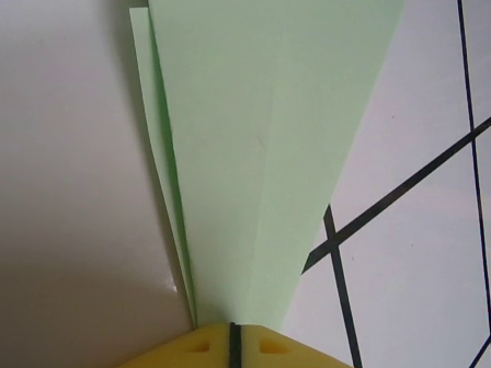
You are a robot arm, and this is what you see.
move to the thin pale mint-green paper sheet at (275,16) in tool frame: Right 0.9 cm, up 6.4 cm and forward 3.6 cm
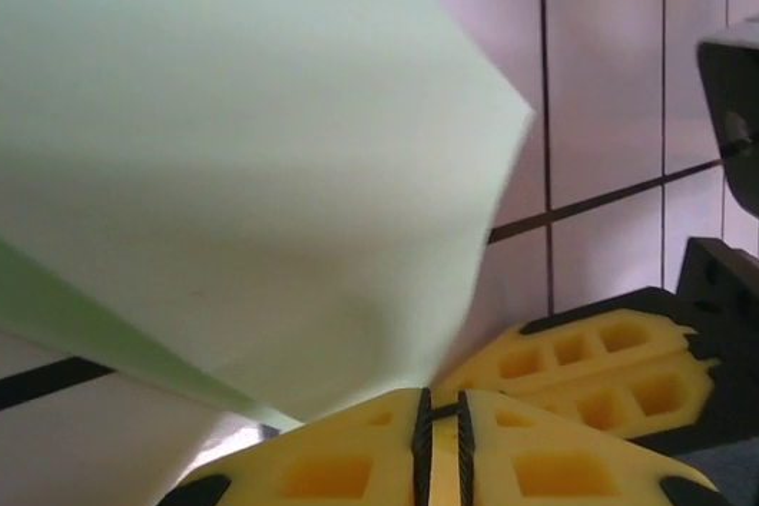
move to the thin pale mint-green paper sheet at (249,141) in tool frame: Left 3.2 cm, up 4.1 cm and forward 2.0 cm
